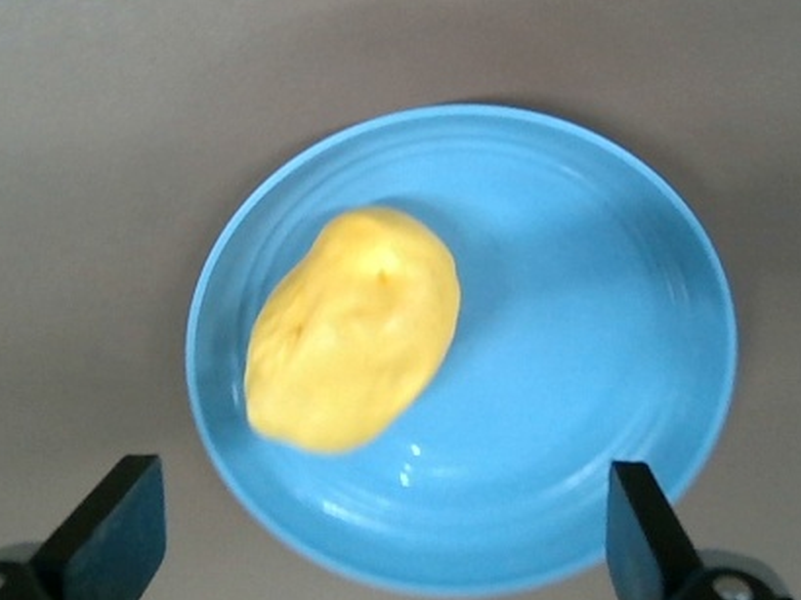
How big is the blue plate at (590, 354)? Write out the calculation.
Physical span ≈ 19.8 cm
Edge pixels: (188, 350), (735, 350)
Span in the image = 735 − 188 = 547 px
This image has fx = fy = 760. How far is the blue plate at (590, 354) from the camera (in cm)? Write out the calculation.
Distance = focal length × physical span ÷ span in the image = 760 × 19.8 ÷ 547 = 27.5 cm
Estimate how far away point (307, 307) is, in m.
0.24
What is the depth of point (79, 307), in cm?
29.0
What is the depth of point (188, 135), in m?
0.27
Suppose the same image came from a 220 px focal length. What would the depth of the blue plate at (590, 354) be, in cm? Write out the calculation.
Distance = focal length × physical span ÷ span in the image = 220 × 19.8 ÷ 547 = 8.0 cm
